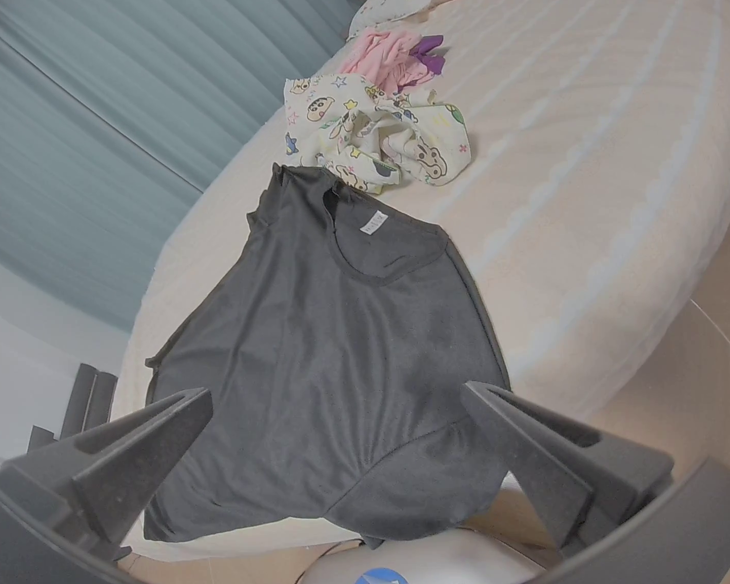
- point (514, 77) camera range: 26 cm
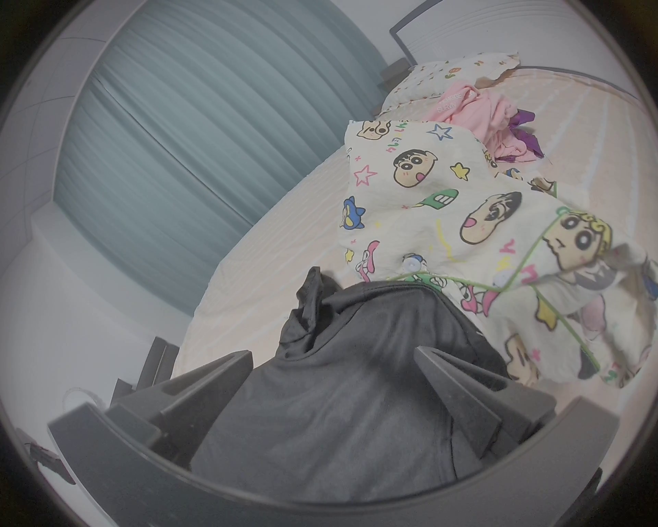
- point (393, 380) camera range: 12 cm
